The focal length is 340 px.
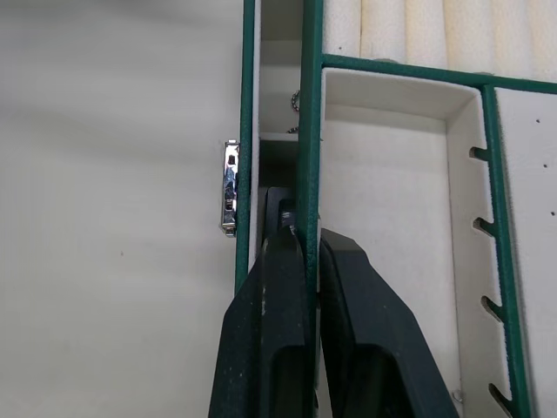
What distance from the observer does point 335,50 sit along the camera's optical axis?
0.11 m

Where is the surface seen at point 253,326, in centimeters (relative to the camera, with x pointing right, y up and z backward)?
(-0.5, -2.2, -6.5)

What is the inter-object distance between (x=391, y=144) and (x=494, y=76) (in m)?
0.04

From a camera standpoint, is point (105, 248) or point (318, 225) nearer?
point (318, 225)

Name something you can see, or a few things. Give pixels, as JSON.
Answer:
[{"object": "clasp", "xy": [228, 187]}]

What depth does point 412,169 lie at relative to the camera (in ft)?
0.40

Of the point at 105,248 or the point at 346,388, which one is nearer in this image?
the point at 346,388

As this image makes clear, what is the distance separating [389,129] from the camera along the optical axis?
0.12 metres

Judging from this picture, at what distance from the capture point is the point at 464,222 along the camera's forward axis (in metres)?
0.11

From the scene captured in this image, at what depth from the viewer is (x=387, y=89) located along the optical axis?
0.11 m

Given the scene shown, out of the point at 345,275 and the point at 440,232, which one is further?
the point at 440,232

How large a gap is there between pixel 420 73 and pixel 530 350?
3.42 inches

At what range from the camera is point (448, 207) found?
4.73 inches

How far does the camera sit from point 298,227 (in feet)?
0.32

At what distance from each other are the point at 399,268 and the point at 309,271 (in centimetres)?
4.6

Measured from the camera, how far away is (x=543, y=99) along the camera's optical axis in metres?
0.11

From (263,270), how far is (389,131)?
0.08 meters

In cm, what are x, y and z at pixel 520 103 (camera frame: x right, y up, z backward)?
(7.9, 3.5, -11.0)
